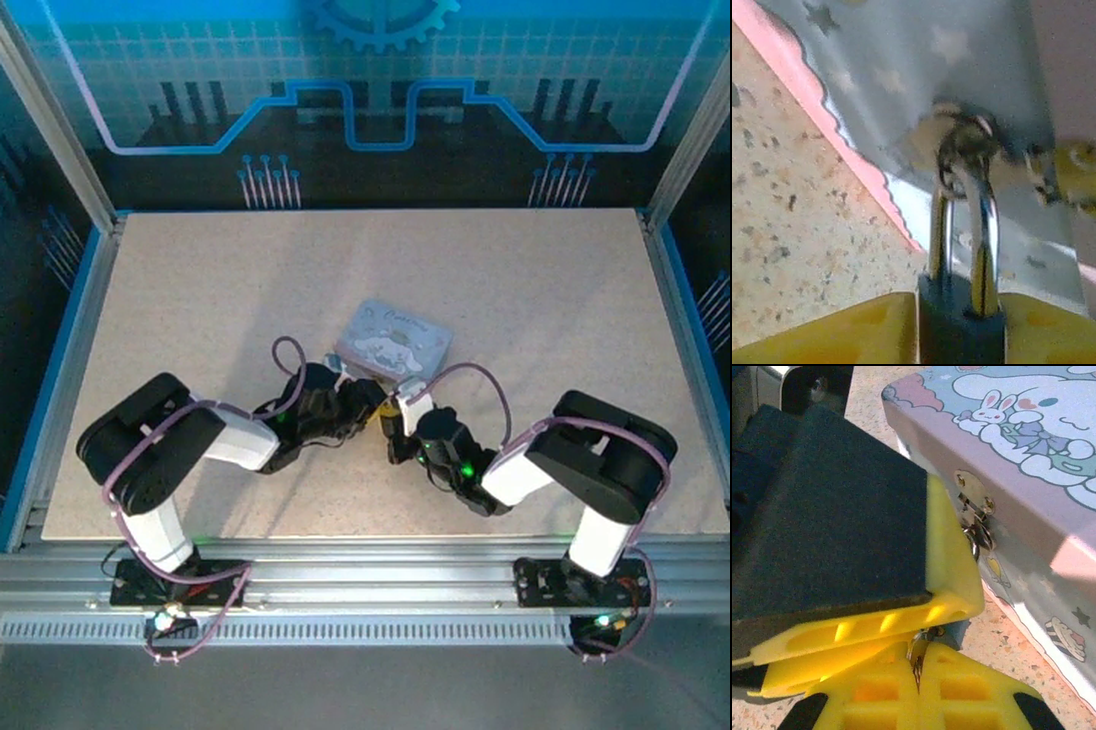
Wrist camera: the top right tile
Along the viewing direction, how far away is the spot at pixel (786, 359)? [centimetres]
7.0 cm
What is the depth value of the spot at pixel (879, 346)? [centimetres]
7.1 cm
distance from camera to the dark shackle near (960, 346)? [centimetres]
7.8 cm
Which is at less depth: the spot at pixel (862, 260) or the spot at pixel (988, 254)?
The spot at pixel (988, 254)
